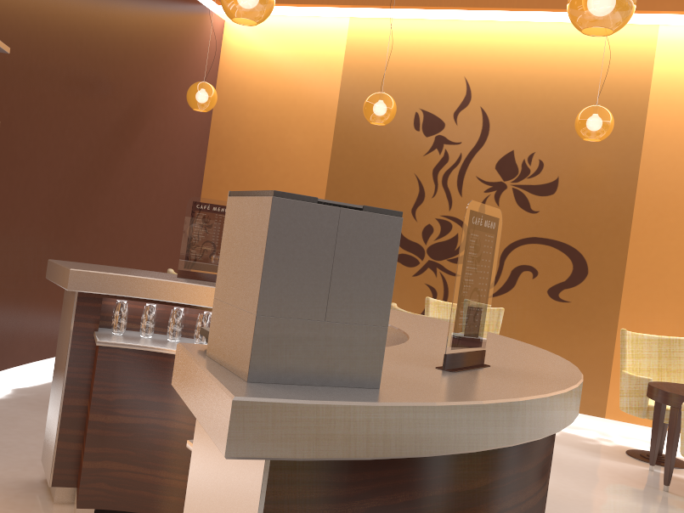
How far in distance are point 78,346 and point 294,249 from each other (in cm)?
241

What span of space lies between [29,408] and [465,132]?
4.93 meters

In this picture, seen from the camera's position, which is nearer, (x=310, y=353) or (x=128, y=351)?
(x=310, y=353)

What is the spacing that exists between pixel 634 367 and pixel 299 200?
5.92 meters

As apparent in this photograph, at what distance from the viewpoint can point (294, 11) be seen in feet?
27.1

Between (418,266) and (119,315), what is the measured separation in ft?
15.9

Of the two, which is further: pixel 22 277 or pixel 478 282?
pixel 22 277

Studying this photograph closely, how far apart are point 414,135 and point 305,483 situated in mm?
6888

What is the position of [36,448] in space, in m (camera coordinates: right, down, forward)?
(-1.73, 1.09, 4.22)

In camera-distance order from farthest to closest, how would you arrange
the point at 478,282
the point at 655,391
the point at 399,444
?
the point at 655,391, the point at 478,282, the point at 399,444

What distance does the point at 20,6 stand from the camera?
16.6ft

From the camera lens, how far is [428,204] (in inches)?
310

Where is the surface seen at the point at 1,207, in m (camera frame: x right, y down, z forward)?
(-2.40, -0.34, 5.20)

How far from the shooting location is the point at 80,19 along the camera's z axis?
600cm

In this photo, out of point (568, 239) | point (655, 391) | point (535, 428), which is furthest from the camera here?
point (568, 239)

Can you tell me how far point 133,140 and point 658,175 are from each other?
500cm

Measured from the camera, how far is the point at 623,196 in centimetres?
731

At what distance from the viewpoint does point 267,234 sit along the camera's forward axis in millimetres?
1312

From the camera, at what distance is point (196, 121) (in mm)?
8358

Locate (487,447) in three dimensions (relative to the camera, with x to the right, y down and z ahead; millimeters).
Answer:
(284, 373, 1494)

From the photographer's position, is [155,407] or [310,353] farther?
[155,407]

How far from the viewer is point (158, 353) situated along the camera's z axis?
327 cm

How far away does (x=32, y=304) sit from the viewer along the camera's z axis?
19.3 ft
